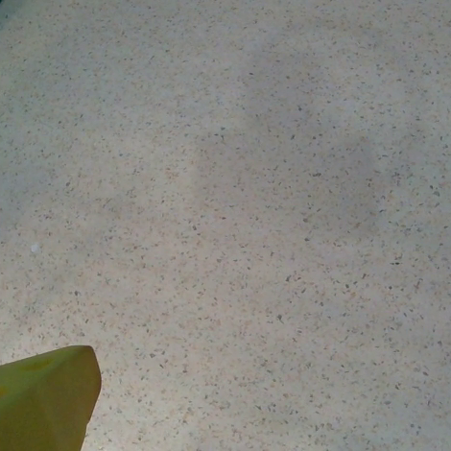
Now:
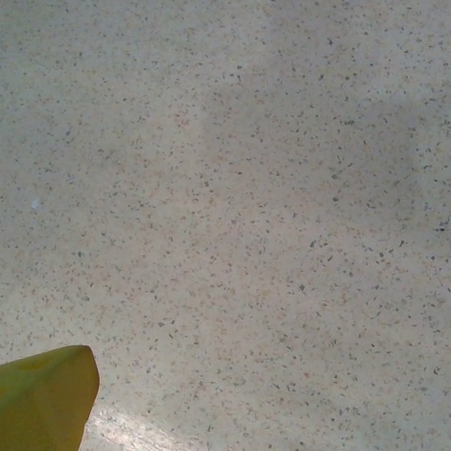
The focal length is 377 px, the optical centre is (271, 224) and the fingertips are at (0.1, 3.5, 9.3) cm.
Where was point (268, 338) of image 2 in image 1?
[250, 363]
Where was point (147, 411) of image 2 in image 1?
[138, 438]
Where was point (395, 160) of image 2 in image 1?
[356, 206]
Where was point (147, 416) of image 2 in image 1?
[137, 444]
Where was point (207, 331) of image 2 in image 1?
[195, 360]
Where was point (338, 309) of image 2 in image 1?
[311, 335]
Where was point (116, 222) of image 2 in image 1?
[111, 263]
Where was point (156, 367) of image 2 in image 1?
[147, 395]
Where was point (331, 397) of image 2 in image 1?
[307, 415]
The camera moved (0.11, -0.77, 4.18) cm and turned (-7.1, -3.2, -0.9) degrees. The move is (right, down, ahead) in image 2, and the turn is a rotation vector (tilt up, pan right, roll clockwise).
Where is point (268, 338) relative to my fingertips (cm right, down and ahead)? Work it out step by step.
Match in image 1: (250, 363)
Lens distortion: small
Corrected for the turn = (250, 363) rotated by (7.1, 3.2, 0.9) degrees = (270, 312)
Disparity in y = 312 - 338 = -26 px
Pixels from centre = 312 - 224 = 88 px
Depth = (focal length × move down - pixels from centre × move ahead) / disparity = (377 × (-0.77) - 88 × 4.18) / (-26) = (-290.29 - 367.84) / (-26) = -658.13 / (-26) = 25.3 cm
Right of the camera = (x - centre x) × depth / focal length = (268 - 271) × 25.3 / 377 = -0.2 cm
Down from the camera = (y - centre y) × depth / focal length = (338 - 224) × 25.3 / 377 = 7.7 cm
Offset = (right, down, depth) - fingertips = (-0.2, 7.7, 25.3) - (0.1, 3.5, 9.3) = (-0.3, 4.2, 16.0) cm
Between the fingers? no
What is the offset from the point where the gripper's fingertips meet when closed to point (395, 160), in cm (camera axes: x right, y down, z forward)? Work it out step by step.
Match in image 1: (356, 206)
Lens distortion: small
Corrected for the turn = (356, 206) rotated by (7.1, 3.2, 0.9) degrees = (380, 160)
Disparity in x = 380 - 395 = -15 px
Pixels from centre = 380 - 271 = 109 px
Depth = (focal length × move right - pixels from centre × move ahead) / disparity = (377 × 0.11 - 109 × 4.18) / (-15) = (41.47 - 455.62) / (-15) = -414.15 / (-15) = 27.6 cm
Right of the camera = (x - centre x) × depth / focal length = (395 - 271) × 27.6 / 377 = 9.1 cm
Down from the camera = (y - centre y) × depth / focal length = (160 - 224) × 27.6 / 377 = -4.7 cm
Offset = (right, down, depth) - fingertips = (9.1, -4.7, 27.6) - (0.1, 3.5, 9.3) = (9.0, -8.2, 18.3) cm
Between the fingers? no
